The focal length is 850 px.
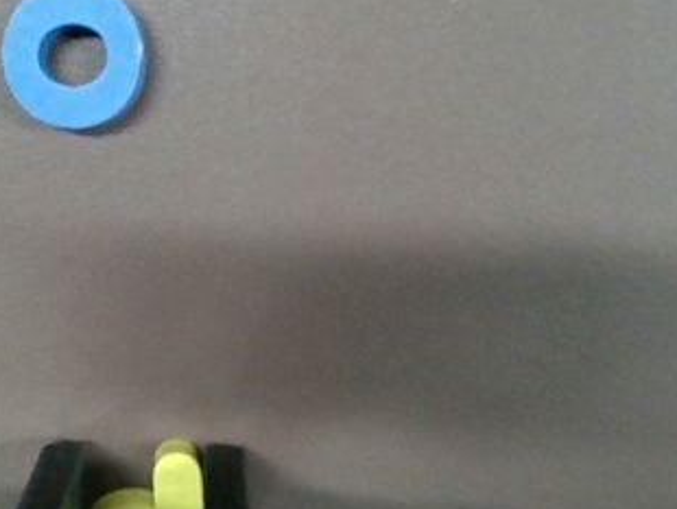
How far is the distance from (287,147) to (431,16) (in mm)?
34

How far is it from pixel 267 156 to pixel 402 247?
29 mm

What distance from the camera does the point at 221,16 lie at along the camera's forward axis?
145 mm

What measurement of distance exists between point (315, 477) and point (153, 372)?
1.40 inches

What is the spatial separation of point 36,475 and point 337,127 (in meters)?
0.080

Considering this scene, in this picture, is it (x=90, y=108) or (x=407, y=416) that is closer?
(x=90, y=108)

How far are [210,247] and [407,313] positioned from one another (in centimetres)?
3.7

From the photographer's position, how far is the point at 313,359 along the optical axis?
0.157 meters

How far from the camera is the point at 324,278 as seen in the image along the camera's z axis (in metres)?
0.155

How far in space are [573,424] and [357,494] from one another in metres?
0.041

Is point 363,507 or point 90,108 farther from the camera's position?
point 363,507

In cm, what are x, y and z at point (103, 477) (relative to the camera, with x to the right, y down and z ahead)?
(-4.4, 4.2, 15.7)

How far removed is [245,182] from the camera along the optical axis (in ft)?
0.493

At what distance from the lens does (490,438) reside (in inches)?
6.40

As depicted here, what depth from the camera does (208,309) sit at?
0.154 m

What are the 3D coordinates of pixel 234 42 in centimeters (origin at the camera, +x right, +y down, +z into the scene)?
(-1.8, -3.7, 14.6)

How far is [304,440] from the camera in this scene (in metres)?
0.160

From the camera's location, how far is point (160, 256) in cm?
15.1

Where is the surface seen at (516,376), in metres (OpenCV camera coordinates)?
(0.031, 0.022, 0.161)

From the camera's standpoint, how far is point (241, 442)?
0.159 m
